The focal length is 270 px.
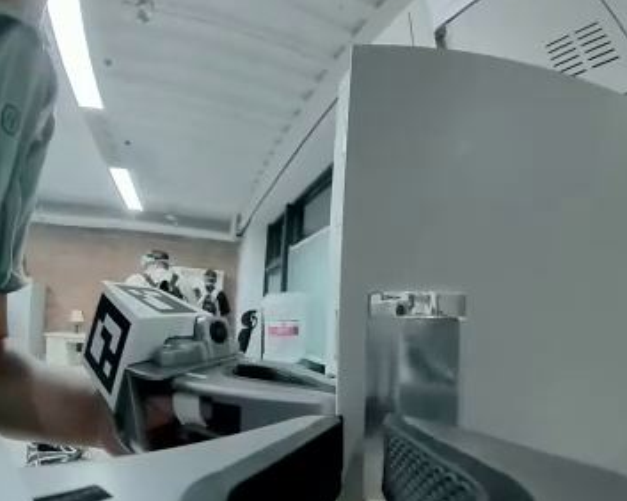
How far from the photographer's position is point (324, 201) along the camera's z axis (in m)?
2.73

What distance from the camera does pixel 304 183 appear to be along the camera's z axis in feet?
9.28

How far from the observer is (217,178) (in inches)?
130.56

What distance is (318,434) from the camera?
85 mm

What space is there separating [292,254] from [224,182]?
1.31 meters

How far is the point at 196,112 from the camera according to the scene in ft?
7.06

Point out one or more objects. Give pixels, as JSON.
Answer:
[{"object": "silver latch plate", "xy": [416, 359]}, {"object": "pale grey metal locker door", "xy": [505, 272]}]

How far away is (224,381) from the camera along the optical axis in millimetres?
168

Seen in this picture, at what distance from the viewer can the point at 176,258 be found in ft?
14.08

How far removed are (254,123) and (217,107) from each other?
0.35m

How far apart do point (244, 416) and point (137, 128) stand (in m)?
2.93

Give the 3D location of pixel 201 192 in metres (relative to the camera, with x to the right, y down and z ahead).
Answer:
(-1.539, -0.800, 3.667)

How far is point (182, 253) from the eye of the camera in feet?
14.25

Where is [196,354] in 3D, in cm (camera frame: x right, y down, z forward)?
(-9.4, 7.8, 19.7)

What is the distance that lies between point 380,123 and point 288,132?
8.237 feet

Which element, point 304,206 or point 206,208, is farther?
point 206,208

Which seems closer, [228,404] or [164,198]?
[228,404]

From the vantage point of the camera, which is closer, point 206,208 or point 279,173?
point 279,173
